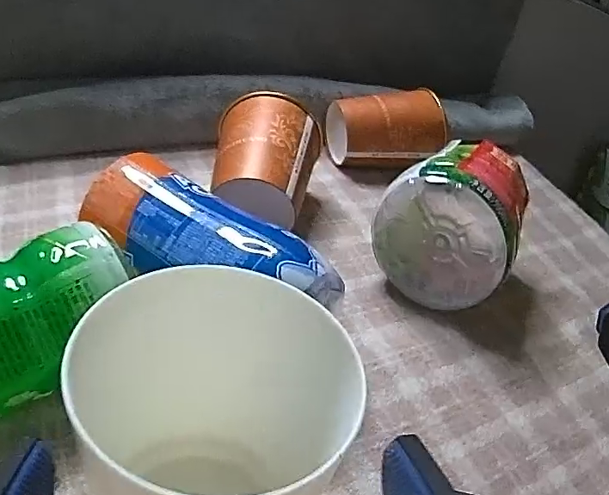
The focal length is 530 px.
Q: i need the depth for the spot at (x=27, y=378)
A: 177 mm
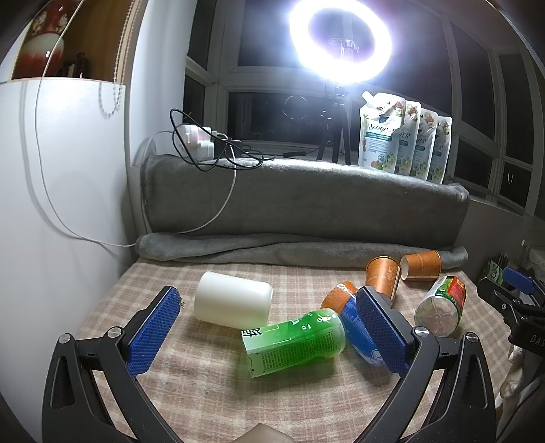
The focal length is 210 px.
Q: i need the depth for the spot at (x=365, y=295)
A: 98 mm
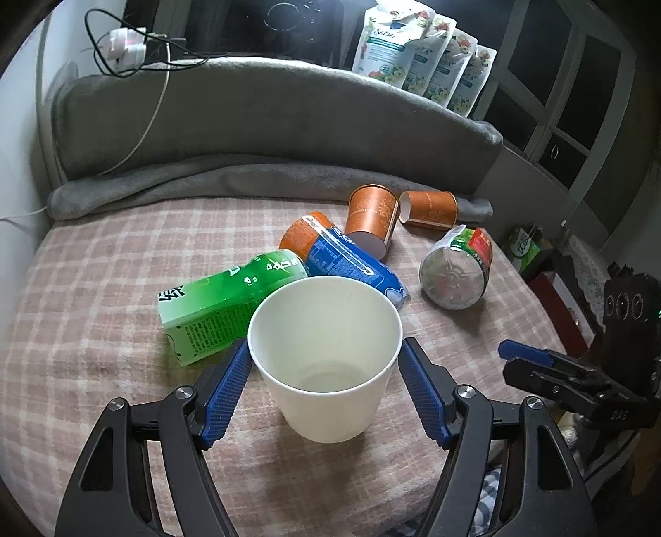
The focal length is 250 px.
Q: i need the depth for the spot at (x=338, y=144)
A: 359 mm
